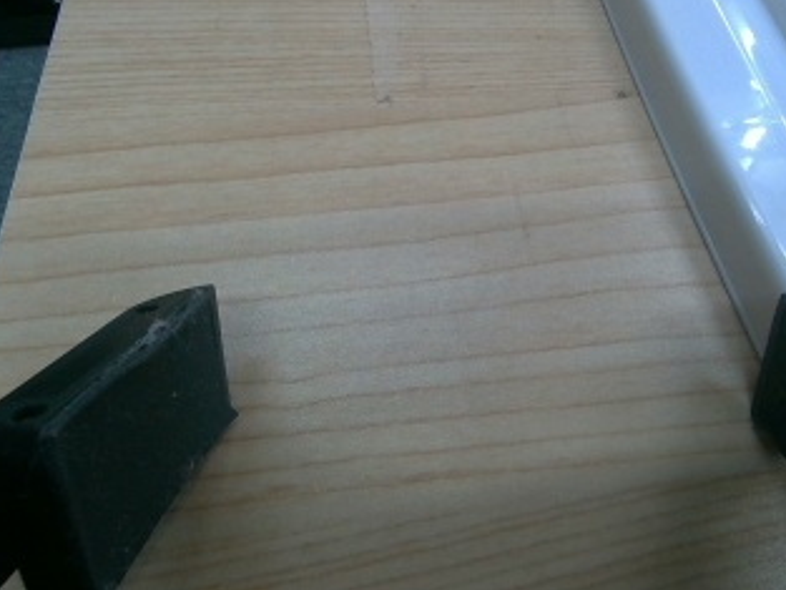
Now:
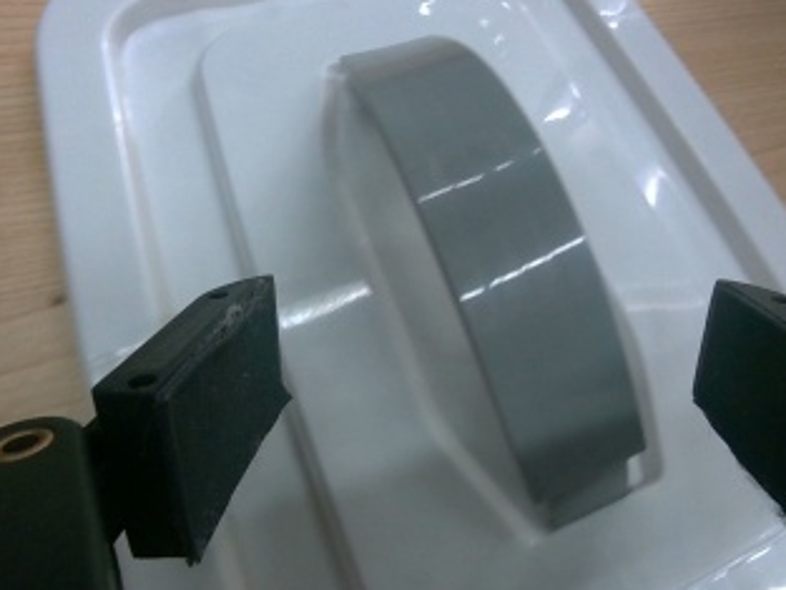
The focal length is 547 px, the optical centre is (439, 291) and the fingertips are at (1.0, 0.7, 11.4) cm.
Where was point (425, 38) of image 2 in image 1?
out of view
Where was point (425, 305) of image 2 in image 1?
out of view
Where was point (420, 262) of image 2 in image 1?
out of view
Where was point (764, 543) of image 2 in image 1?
out of view
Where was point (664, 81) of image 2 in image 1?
out of view
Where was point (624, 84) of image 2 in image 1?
out of view
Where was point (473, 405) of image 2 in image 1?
out of view
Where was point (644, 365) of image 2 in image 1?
out of view
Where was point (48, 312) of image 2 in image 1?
[617, 102]
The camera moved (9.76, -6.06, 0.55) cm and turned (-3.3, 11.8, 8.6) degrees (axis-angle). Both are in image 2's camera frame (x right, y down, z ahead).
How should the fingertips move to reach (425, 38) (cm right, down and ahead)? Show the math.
Same point in image 1: out of view, so can't triangulate
Depth by eye ≈ 11.1 cm
Right of the camera = (x - centre x) * depth / focal length = (425 - 439) * 11.1 / 547 = -0.3 cm
Down from the camera = (y - centre y) * depth / focal length = (38 - 291) * 11.1 / 547 = -5.1 cm
From the fingertips = (right, down, depth) - fingertips = (-0.3, -5.1, 11.1) - (1.0, 0.7, 11.4) = (-1.3, -5.8, -0.3) cm
Between the fingers? no
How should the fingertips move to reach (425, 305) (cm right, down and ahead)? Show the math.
Same point in image 1: out of view, so can't triangulate
Depth by eye ≈ 13.1 cm
Right of the camera = (x - centre x) * depth / focal length = (425 - 439) * 13.1 / 547 = -0.3 cm
Down from the camera = (y - centre y) * depth / focal length = (305 - 291) * 13.1 / 547 = 0.3 cm
From the fingertips = (right, down, depth) - fingertips = (-0.3, 0.3, 13.1) - (1.0, 0.7, 11.4) = (-1.3, -0.4, 1.7) cm
Between the fingers? no
